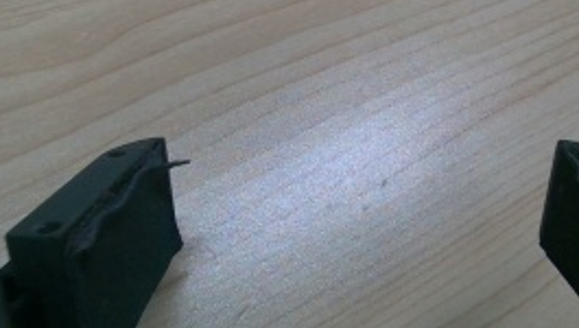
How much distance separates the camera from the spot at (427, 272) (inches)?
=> 4.7in
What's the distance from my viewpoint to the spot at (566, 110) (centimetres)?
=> 15.1cm
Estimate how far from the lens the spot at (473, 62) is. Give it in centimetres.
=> 15.4cm
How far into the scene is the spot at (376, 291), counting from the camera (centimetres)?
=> 11.5cm
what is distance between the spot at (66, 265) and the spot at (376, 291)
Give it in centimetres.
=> 7.4cm
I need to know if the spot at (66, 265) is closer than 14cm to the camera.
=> yes
